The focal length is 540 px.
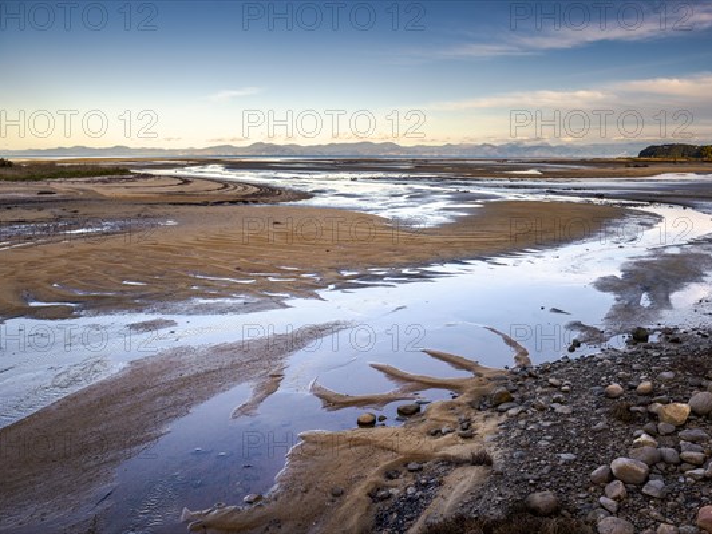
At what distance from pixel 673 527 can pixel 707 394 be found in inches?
77.3

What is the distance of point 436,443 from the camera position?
16.3ft

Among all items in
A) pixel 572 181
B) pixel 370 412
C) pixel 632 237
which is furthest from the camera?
pixel 572 181

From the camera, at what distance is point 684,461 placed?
3934 millimetres

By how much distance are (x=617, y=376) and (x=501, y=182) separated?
41.3 metres

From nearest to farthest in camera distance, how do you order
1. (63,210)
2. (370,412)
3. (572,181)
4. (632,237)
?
(370,412), (632,237), (63,210), (572,181)

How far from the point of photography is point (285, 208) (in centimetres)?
2460

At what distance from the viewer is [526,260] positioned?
13917mm

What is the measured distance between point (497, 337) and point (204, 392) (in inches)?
171

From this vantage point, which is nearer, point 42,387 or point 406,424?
point 406,424

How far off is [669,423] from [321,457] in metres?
3.07

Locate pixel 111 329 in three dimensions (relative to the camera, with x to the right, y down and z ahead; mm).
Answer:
(-3820, 984, 8590)

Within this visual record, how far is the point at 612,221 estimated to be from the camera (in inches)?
813

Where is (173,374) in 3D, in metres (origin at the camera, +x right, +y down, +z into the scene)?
(-2.31, 1.36, 6.93)

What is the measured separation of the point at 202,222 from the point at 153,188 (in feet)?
59.8

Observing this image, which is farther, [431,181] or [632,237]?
[431,181]

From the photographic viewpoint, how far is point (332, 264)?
42.7 ft

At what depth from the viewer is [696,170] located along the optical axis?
6480cm

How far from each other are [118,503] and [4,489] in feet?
3.44

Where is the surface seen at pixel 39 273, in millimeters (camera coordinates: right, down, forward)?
(-6661, 140, 11606)

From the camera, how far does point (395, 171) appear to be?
6675cm

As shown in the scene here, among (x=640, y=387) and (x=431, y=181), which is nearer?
(x=640, y=387)

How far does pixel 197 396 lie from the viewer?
20.9ft
